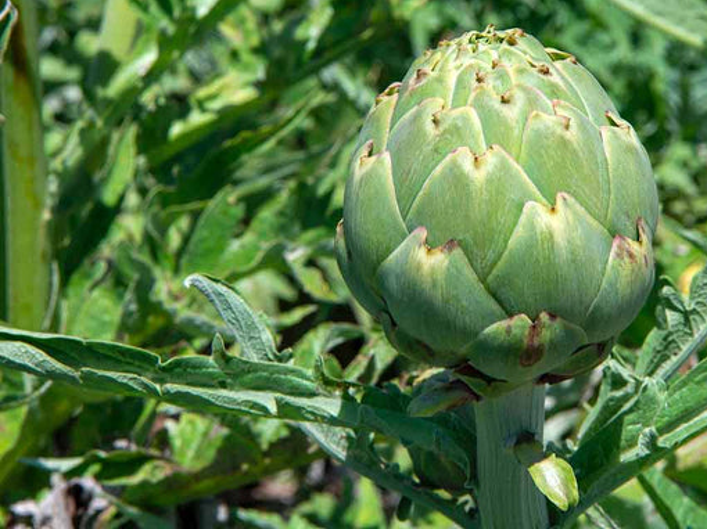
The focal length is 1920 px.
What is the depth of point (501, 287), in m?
0.52
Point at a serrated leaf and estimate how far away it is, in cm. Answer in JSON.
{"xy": [673, 3], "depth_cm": 89.1}
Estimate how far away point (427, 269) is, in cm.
52.3
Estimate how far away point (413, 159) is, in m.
0.53
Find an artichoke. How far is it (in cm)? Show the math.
Location: (499, 213)
Edge pixels: (474, 33), (524, 382)
Size in the image = √((524 - 474)² + (382 - 33)²) = 353 px
True size ≈ 9.7 cm
Depth = focal length × true size / size in the image = 1920 × 9.7 / 353 = 52.8 cm
